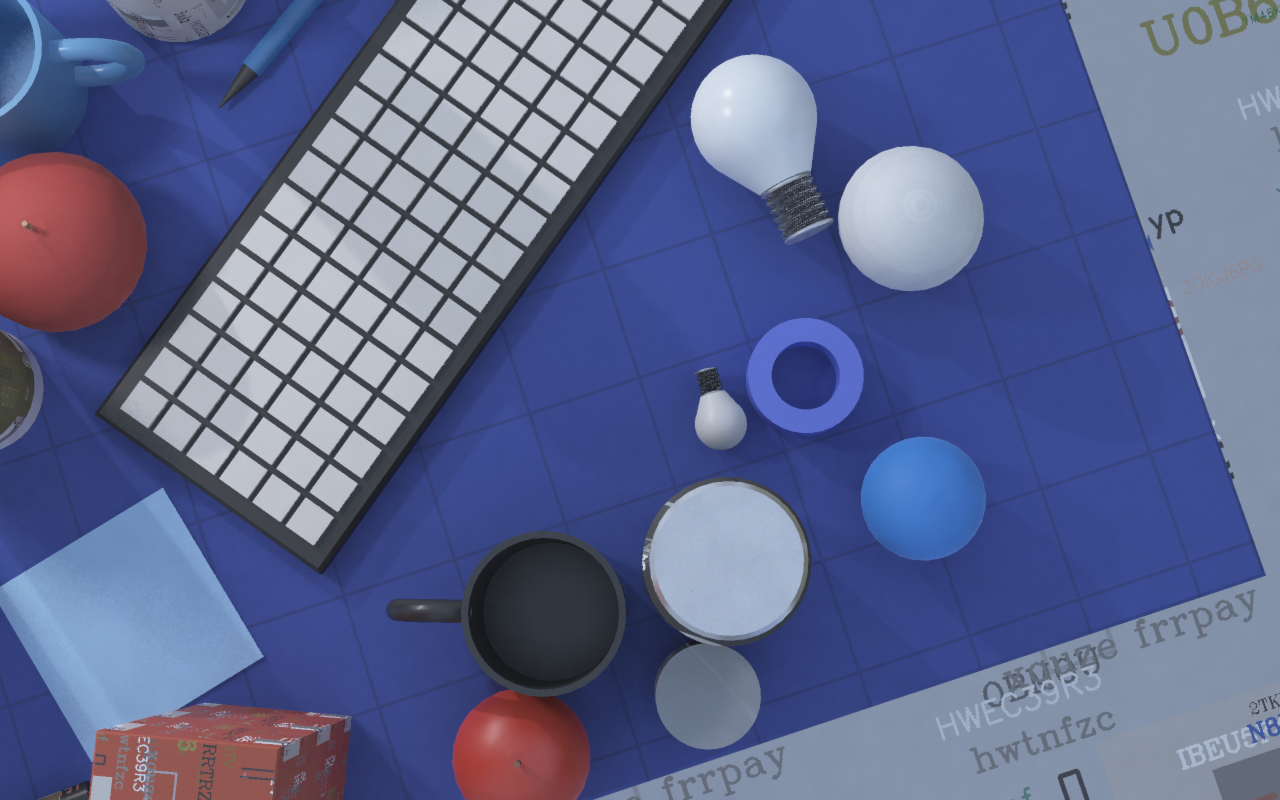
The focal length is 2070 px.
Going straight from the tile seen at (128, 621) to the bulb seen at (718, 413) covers 12 inches.
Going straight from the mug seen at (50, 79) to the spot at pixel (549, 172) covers 9 inches.
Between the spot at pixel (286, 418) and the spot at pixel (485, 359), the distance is 4 inches.
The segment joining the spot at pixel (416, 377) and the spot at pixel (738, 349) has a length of 6 inches.
